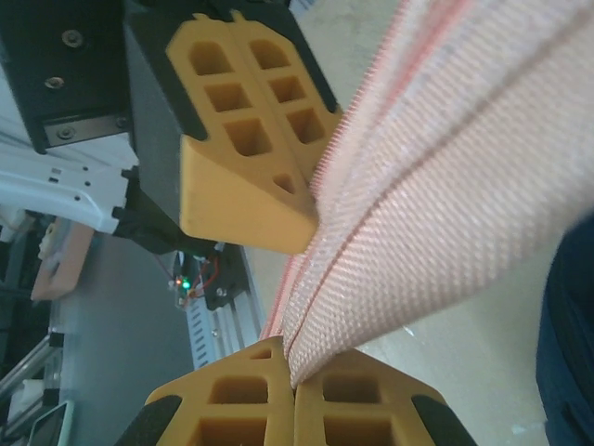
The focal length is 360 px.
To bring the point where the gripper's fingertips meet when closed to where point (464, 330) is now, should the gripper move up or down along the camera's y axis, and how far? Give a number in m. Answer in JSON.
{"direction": "down", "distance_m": 0.048}

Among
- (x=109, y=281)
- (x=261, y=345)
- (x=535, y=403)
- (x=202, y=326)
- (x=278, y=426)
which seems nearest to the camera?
(x=278, y=426)

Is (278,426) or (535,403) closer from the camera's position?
(278,426)

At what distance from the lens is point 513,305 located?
26.4 cm

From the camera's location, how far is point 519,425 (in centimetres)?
24.0

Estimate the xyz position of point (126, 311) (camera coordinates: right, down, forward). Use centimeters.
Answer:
(-29.9, 15.6, 62.5)

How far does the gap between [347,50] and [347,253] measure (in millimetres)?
480

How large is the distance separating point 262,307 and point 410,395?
0.37m

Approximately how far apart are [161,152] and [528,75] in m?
0.08

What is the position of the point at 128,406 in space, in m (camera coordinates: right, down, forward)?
(-0.252, 0.272, 0.530)

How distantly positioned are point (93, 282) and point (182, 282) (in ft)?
1.13

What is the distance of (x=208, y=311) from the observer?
0.49m

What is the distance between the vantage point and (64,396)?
0.67m

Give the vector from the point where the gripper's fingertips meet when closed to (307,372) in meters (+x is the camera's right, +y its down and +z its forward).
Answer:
(0.001, -0.007, -0.025)

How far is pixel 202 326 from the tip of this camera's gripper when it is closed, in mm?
422

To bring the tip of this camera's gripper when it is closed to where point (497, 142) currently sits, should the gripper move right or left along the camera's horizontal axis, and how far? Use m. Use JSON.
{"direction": "right", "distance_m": 0.023}

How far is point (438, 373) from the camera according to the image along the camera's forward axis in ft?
0.92

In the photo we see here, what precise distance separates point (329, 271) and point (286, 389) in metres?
0.02

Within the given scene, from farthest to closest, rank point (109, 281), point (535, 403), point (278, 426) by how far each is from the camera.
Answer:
point (109, 281) > point (535, 403) > point (278, 426)

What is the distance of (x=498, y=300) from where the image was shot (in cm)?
27.1

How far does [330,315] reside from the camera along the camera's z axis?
6.4cm

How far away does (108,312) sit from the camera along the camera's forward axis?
26.36 inches

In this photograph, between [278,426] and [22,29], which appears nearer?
[278,426]

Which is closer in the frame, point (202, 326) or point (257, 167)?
point (257, 167)

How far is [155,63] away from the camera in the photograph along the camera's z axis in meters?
0.09

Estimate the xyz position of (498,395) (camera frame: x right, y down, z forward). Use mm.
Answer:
(141, 122, 252)
